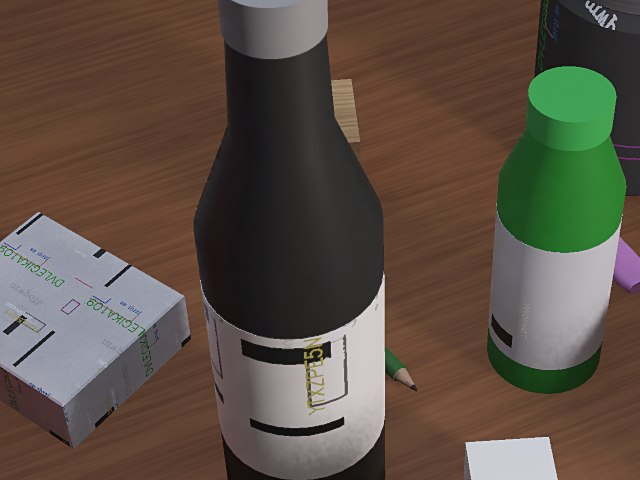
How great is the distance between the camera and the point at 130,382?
58.7 centimetres

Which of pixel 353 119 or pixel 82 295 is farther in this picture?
pixel 353 119

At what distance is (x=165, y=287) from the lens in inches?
23.41

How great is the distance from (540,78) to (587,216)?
0.169 feet

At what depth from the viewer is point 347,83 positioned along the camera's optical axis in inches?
25.93

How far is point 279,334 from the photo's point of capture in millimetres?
457

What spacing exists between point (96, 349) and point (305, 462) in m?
0.112

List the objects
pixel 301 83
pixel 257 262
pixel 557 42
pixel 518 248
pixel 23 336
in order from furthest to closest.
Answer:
pixel 557 42 → pixel 23 336 → pixel 518 248 → pixel 257 262 → pixel 301 83

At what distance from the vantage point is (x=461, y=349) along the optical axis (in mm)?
603

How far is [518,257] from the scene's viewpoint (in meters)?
0.539

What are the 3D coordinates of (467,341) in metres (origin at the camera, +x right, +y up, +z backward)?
(0.061, -0.042, -0.606)

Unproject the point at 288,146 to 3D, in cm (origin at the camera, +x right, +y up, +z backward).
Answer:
(-0.9, 2.7, -42.1)

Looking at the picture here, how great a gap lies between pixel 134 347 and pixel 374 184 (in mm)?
153

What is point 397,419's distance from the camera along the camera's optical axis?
57.9 centimetres

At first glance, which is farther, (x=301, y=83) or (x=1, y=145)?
(x=1, y=145)

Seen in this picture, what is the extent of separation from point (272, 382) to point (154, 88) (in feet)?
0.947

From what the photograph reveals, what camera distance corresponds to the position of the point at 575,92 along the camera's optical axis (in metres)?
0.505
